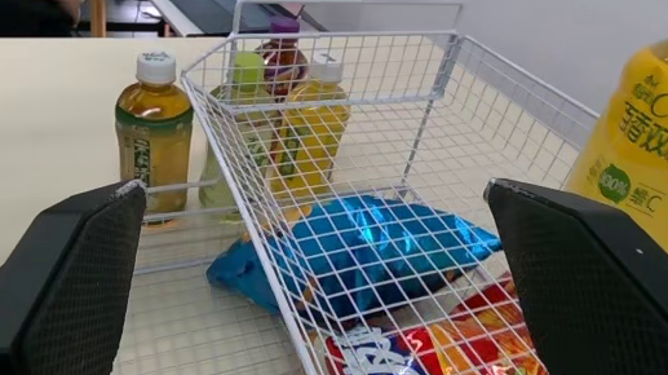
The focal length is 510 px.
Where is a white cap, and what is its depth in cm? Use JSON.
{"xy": [156, 65], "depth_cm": 37.0}
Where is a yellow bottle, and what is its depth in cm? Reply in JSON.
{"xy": [633, 166], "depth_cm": 18.7}
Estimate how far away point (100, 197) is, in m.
0.083
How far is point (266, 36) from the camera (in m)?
0.321
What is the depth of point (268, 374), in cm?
32.9
